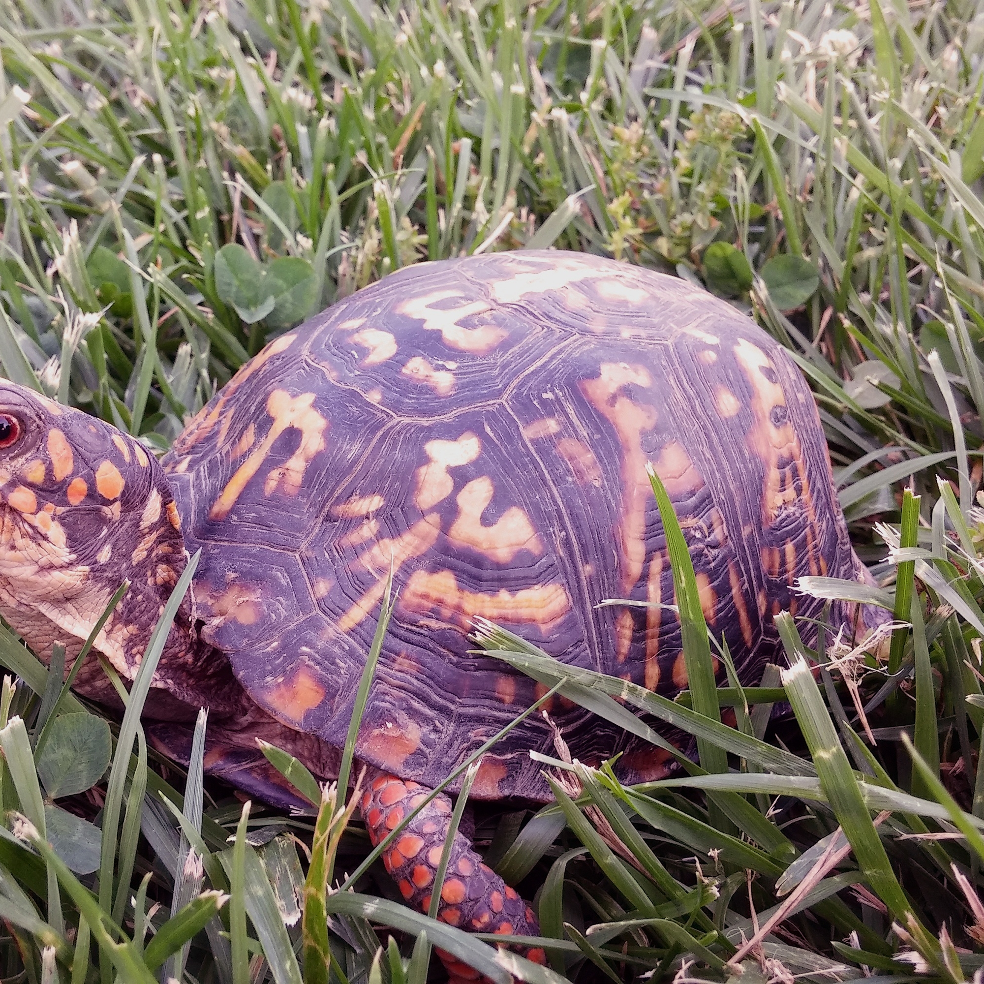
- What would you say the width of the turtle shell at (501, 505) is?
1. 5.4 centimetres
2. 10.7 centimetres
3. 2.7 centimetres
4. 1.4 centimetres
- 2.
